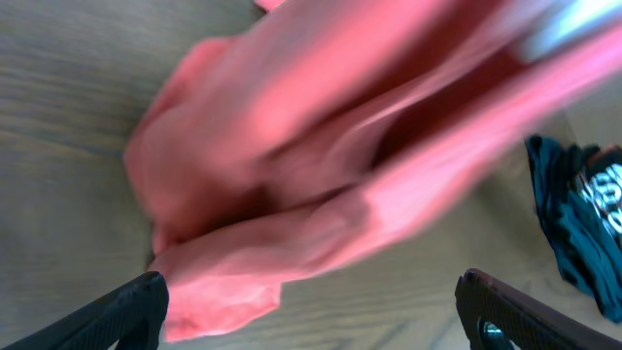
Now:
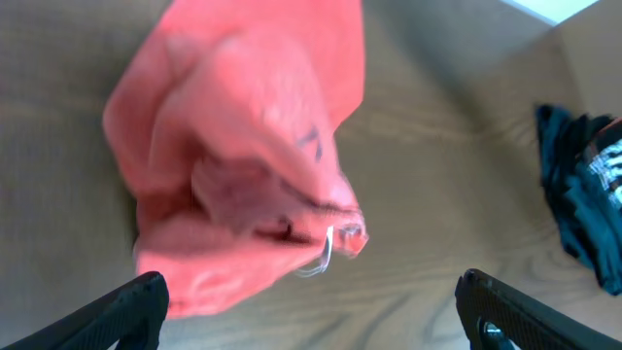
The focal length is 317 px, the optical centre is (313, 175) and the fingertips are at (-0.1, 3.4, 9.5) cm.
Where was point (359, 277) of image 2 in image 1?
[359, 303]
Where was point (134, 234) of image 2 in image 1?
[149, 259]
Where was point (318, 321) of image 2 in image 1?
[319, 345]
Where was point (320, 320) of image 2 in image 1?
[321, 344]
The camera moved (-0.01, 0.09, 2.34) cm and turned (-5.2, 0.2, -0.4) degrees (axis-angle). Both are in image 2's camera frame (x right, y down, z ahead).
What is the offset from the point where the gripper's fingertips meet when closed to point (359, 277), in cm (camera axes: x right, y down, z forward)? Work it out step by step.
In image 1: (359, 303)
Lens distortion: small
Without the rotation = (359, 303) rotated by (5.2, -0.2, 0.4) degrees = (356, 271)
Disparity in y = 271 - 277 = -6 px, too small to triangulate
Depth by eye ≈ 31.3 cm
Right of the camera = (x - centre x) × depth / focal length = (359 - 313) × 31.3 / 317 = 4.5 cm
Down from the camera = (y - centre y) × depth / focal length = (277 - 175) × 31.3 / 317 = 10.1 cm
From the fingertips = (right, down, depth) - fingertips = (4.5, 10.1, 31.3) - (-0.1, 3.4, 9.5) = (4.6, 6.7, 21.8) cm
Would closing now pinch that exact spot? no
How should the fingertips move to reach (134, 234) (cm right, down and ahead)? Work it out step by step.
In image 1: (149, 259)
Lens distortion: small
Without the rotation = (149, 259) rotated by (5.2, -0.2, 0.4) degrees = (150, 228)
Disparity in x = 150 - 134 = 16 px
Pixels from centre = 150 - 313 = -163 px
Depth = (focal length × move right - pixels from centre × move ahead) / disparity = (317 × (-0.01) - (-163) × 2.34) / 16 = (-3.17 - (-381.42)) / 16 = 378.25 / 16 = 23.6 cm
Right of the camera ≈ -13.5 cm
Down from the camera ≈ 4.4 cm
From the fingertips = (right, down, depth) - fingertips = (-13.5, 4.4, 23.6) - (-0.1, 3.4, 9.5) = (-13.4, 1.0, 14.1) cm
Would closing now pinch that exact spot? no
